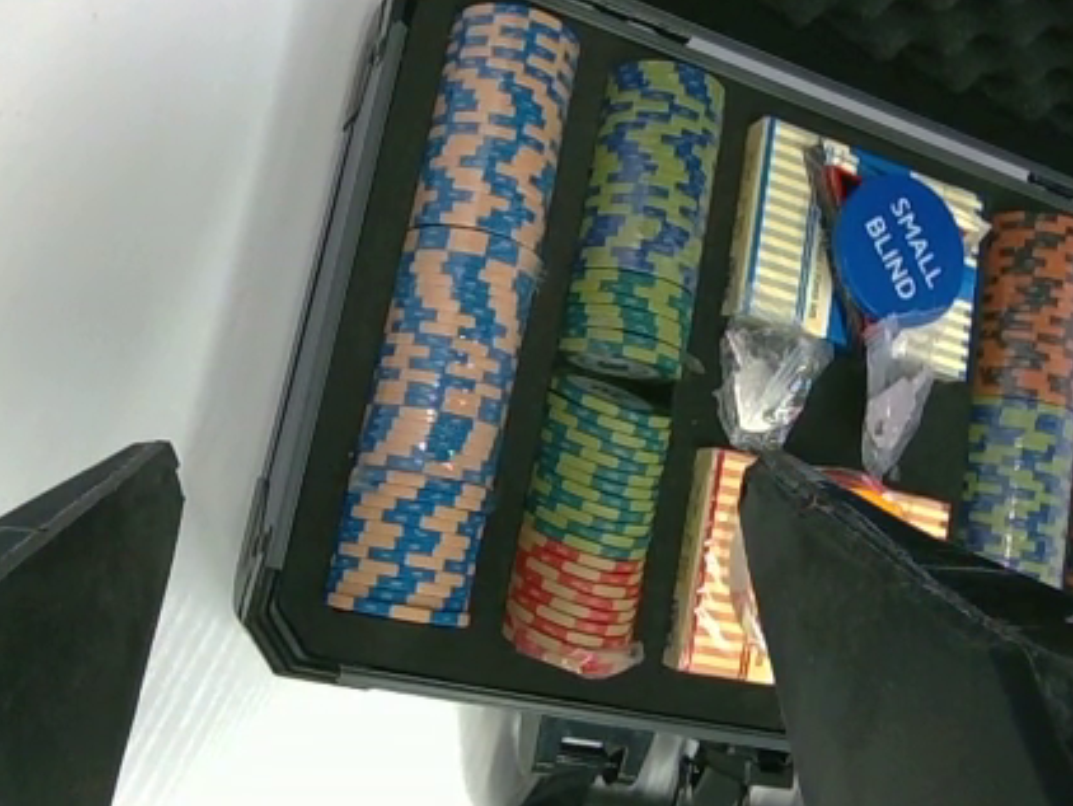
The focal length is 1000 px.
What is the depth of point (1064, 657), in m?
0.073
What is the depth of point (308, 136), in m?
0.324
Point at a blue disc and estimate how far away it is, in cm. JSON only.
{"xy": [896, 245], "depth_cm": 30.6}
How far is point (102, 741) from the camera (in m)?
0.120
